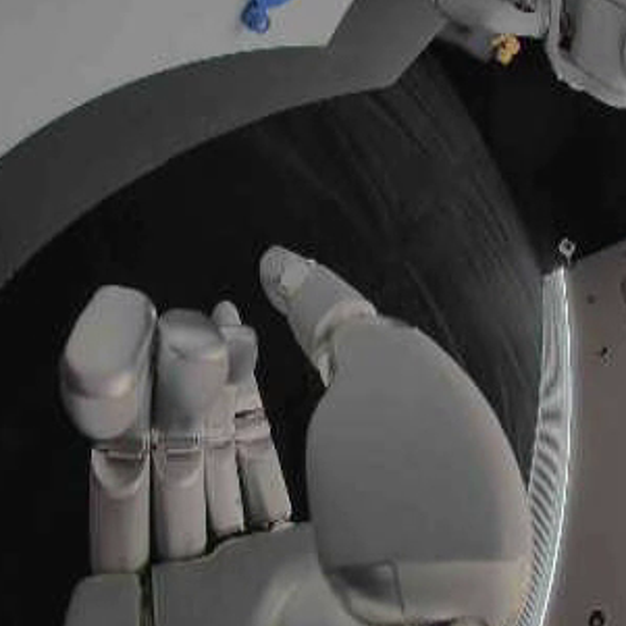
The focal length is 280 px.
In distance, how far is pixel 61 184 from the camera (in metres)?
0.17

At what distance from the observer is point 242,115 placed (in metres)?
0.34

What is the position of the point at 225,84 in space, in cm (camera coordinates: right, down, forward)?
(-8.9, -20.1, 26.0)

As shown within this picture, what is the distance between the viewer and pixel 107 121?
0.17 metres

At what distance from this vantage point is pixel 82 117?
0.14 metres

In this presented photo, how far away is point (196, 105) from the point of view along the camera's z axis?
0.25 meters

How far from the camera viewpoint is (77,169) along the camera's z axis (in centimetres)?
17.5

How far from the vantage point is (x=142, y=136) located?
22.0 centimetres

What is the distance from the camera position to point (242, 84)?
0.28 meters

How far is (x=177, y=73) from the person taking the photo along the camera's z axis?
0.20 metres
